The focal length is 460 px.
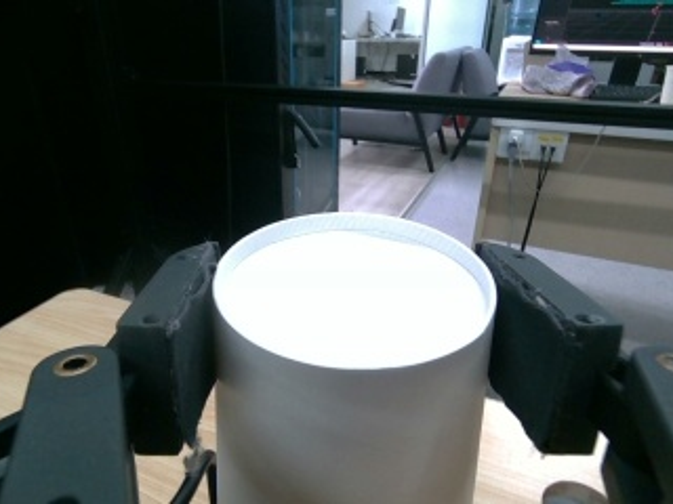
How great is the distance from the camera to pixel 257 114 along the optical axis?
1.290m

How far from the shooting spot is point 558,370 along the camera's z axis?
0.240ft

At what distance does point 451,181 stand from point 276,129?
72.97 inches

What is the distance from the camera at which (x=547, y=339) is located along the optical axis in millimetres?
75

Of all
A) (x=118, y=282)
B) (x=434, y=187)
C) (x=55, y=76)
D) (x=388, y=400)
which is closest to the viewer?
(x=388, y=400)

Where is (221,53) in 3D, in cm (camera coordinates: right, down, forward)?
(-28.7, -49.6, 112.2)

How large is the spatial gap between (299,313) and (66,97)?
1.383 metres

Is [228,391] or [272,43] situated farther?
[272,43]

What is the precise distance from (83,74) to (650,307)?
2031 mm

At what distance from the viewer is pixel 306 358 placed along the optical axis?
0.069 metres

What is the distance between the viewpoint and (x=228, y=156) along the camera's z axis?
1.292 metres

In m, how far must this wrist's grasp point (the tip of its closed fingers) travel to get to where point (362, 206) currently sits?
2.475

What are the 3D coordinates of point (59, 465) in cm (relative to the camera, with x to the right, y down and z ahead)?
(-3.0, 2.3, 4.7)

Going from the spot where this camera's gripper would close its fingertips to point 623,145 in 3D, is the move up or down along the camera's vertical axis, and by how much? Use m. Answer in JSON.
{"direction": "up", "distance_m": 0.277}

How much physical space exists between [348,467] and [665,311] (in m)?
2.023

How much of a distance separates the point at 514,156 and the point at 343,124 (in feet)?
7.022

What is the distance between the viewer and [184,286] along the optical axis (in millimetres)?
79

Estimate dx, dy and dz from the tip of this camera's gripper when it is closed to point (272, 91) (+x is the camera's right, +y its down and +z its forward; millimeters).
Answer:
(-158, -394, 980)

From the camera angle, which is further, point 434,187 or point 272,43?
point 434,187

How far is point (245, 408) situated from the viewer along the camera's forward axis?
3.06 inches

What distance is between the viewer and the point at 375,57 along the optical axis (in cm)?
498.0

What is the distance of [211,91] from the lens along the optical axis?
115.3 centimetres

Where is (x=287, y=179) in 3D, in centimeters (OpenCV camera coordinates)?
(-16.1, -23.3, 146.2)

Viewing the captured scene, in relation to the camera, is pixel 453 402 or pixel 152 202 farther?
pixel 152 202

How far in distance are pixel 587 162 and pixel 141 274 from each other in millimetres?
1377

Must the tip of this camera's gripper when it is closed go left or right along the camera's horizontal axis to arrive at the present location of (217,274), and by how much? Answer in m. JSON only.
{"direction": "left", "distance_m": 0.025}

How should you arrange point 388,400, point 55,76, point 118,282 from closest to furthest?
point 388,400 → point 55,76 → point 118,282
